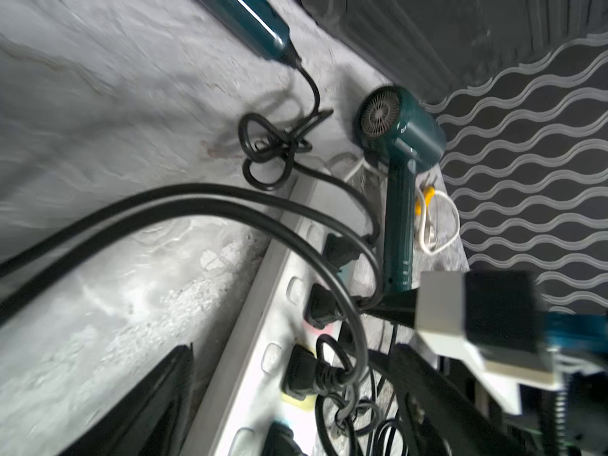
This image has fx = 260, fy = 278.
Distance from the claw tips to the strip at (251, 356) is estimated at 0.067 meters.
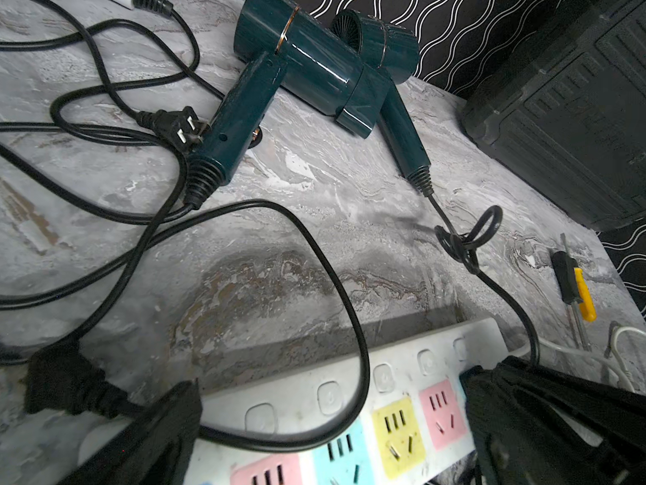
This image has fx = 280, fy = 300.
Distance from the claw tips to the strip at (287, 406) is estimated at 0.075 meters.
